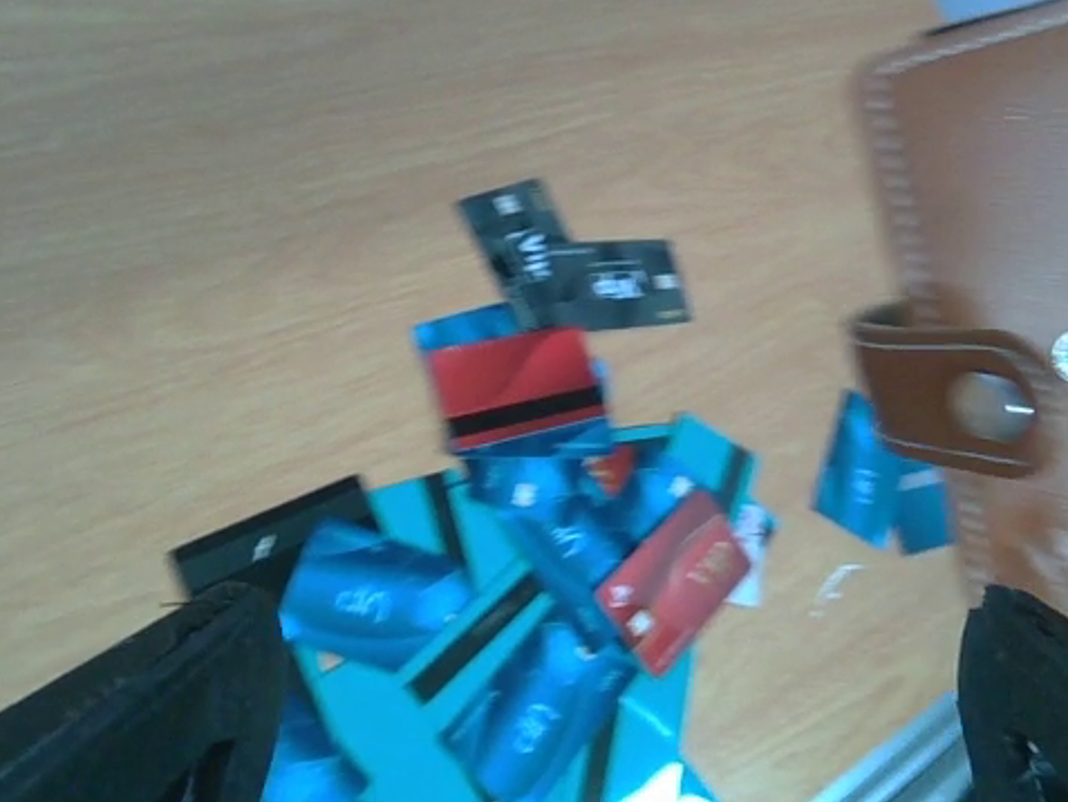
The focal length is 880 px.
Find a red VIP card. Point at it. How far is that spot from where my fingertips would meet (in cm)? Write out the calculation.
Where the fingertips would meet: pixel (621, 635), depth ~ 9.5 cm
Red VIP card: pixel (679, 576), depth ~ 44.2 cm
Forward = object depth - fingertip depth = 44.2 - 9.5 = 34.7 cm
Right of the fingertips ~ 3.2 cm
Down from the fingertips ~ 9.3 cm
Total distance = sqrt(forward**2 + right**2 + down**2) = sqrt(34.7**2 + 3.2**2 + 9.3**2) = 36.1 cm
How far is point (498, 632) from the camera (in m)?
0.399
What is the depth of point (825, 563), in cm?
48.9
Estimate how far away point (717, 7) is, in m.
0.619
